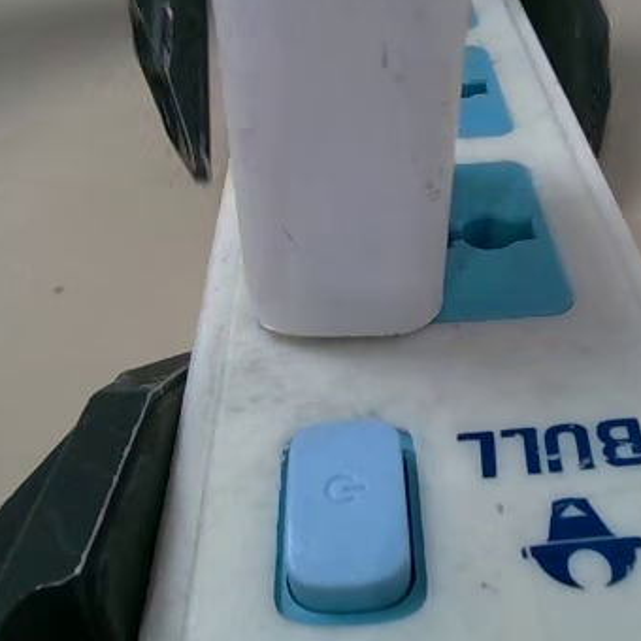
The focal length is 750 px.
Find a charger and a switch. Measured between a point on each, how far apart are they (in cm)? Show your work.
Charger: at (334, 104), depth ≈ 6.8 cm
Switch: at (347, 517), depth ≈ 6.7 cm
Gap in the image plane ≈ 3.8 cm
Depth gap = 6.8 - 6.7 = 0.1 cm
Straight-line distance = √(gap in the image plane² + depth gap²) = √(3.8² + 0.1²) = 3.8 cm
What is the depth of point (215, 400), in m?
0.078
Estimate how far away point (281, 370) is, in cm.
8.1
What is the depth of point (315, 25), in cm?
6.5
